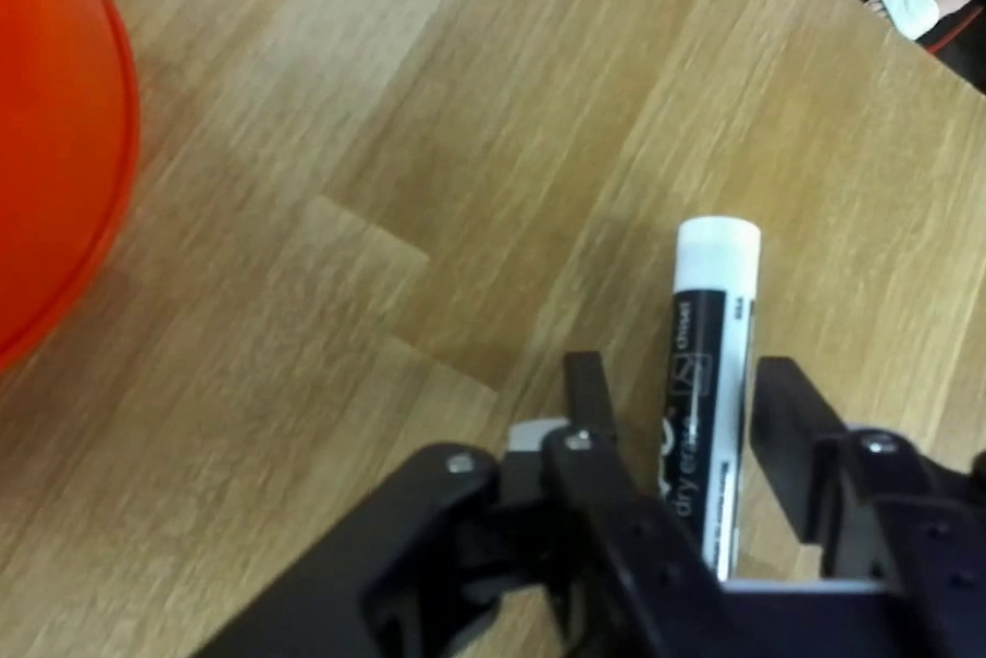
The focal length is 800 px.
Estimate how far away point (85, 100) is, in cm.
12.3
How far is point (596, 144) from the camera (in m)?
0.188
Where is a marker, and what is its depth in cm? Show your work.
Pixel: (719, 240)
Opposite edges: (666, 394), (744, 400)
Size in the image = √((744 - 666)² + (400 - 394)²) = 78 px
Real size ≈ 1.6 cm
Distance = focal length · real size / size in the image = 800 · 1.6 / 78 = 16.4 cm
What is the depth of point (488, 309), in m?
0.173
